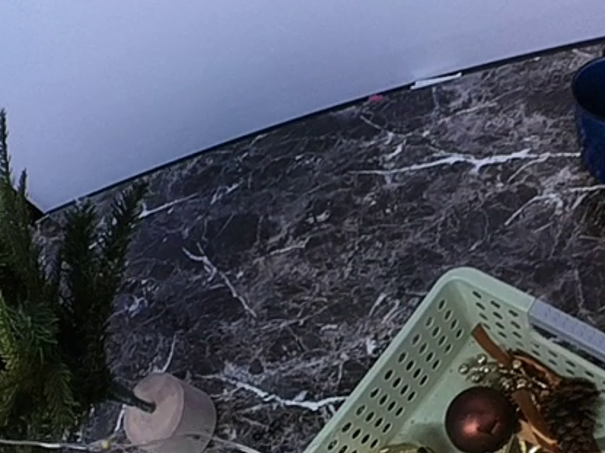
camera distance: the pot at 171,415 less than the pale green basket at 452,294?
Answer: Nope
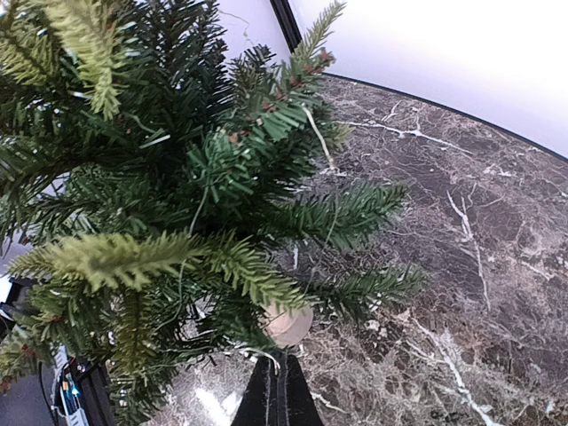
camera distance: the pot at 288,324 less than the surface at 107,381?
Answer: Yep
